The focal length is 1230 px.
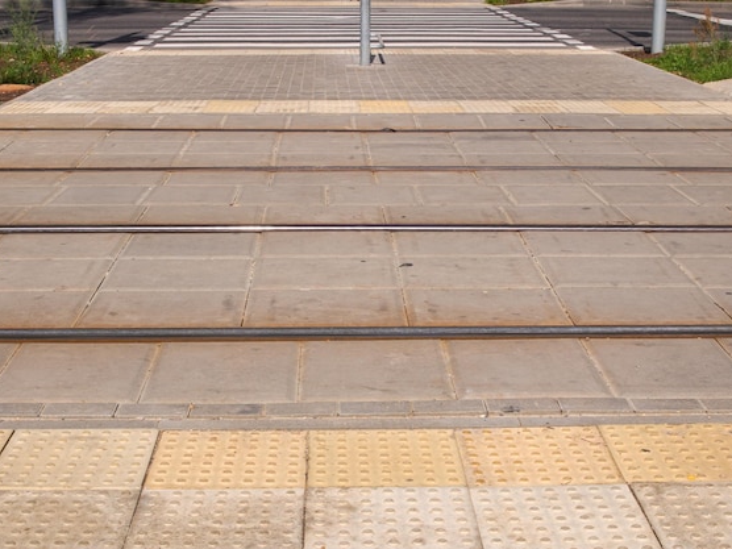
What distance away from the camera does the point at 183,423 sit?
577 centimetres

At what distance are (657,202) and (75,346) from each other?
529cm

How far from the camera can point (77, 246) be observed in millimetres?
8756

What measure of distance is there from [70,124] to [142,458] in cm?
871

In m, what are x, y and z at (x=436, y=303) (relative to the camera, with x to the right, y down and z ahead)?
(0.43, 0.18, 7.49)

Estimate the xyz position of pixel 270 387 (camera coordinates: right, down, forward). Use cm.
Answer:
(-48, 57, 621)

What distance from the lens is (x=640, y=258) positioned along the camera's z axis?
27.8ft

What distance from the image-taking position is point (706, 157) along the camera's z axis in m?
11.9

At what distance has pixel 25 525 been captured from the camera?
15.9 ft

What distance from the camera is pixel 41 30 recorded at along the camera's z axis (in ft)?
79.1

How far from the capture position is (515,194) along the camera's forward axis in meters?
10.4

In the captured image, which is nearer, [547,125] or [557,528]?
[557,528]

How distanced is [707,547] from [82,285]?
180 inches

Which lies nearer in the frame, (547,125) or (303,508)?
(303,508)

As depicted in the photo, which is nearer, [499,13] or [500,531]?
[500,531]

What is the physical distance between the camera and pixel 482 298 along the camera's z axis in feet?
24.9

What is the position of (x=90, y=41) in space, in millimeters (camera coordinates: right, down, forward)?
(-5075, -4289, 22667)

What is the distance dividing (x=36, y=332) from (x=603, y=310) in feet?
10.9

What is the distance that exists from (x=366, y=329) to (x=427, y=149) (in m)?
5.51

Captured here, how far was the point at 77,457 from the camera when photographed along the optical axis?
17.8 feet

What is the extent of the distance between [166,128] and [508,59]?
8098 millimetres

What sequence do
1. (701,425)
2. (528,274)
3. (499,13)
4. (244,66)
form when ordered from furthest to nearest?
(499,13) > (244,66) > (528,274) > (701,425)

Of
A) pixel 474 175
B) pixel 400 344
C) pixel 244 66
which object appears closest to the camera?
pixel 400 344
